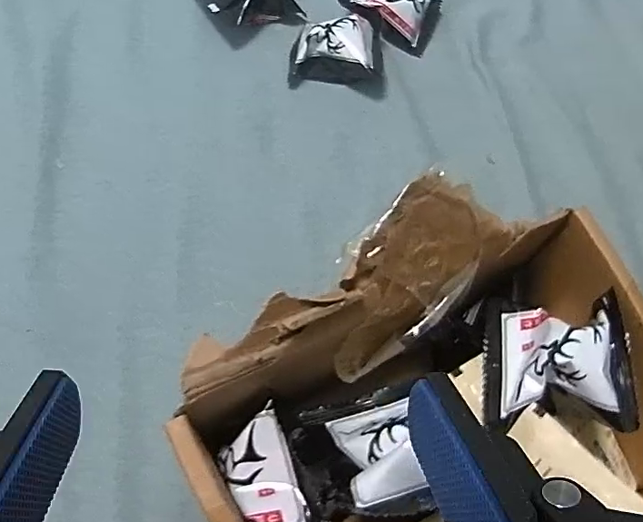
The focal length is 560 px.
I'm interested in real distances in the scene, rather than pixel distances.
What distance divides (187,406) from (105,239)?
0.13 m

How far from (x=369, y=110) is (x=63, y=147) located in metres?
0.18

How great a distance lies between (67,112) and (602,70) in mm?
375

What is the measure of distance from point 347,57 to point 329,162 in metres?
0.07

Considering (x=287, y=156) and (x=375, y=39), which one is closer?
(x=287, y=156)

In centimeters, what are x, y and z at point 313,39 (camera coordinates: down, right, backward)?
(-13.3, -0.2, -32.0)

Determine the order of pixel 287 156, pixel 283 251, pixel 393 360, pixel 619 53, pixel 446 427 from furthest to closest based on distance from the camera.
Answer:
pixel 619 53 > pixel 287 156 > pixel 283 251 > pixel 393 360 > pixel 446 427

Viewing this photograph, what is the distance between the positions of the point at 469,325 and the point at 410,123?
147 mm

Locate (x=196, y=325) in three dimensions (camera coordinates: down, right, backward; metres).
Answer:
(0.030, -0.056, -0.249)

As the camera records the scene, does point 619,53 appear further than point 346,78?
Yes

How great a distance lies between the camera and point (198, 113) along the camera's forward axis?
308 millimetres

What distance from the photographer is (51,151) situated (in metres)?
0.29

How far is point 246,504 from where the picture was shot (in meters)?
0.17

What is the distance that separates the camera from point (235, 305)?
0.26 m

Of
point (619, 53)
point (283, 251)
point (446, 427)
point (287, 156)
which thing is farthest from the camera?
point (619, 53)

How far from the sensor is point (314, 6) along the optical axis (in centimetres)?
36.4

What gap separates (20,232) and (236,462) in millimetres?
170

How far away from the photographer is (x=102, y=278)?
0.25m

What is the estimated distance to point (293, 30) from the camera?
0.35 metres

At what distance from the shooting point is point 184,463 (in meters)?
0.15

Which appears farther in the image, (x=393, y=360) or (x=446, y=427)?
(x=393, y=360)

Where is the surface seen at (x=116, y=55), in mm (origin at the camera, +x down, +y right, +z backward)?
(-132, -129, -325)

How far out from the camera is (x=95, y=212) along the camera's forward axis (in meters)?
0.27
